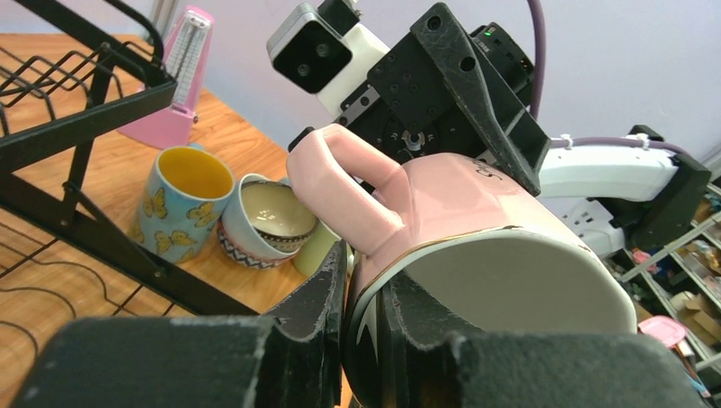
[request] If something is placed just left of the blue butterfly mug at (173, 233) in the picture, is it on the side of the blue butterfly mug at (173, 233) that faces the pink mug at (449, 224)?
[reply] no
[request] If my eyes are on the blue butterfly mug at (173, 233) and I'm where the camera is, should I glance left or right to spot the pink mug at (449, 224)?
[reply] right
[request] If the arm drove the camera straight at either of the blue butterfly mug at (173, 233) or the pink mug at (449, 224) at the same speed, which would leave more time to stop before impact?
[reply] the blue butterfly mug
[request] If this were one lens of a stereo pair, which would show the larger disparity between left and right images: the blue butterfly mug at (173, 233) or the pink mug at (449, 224)?
[reply] the pink mug
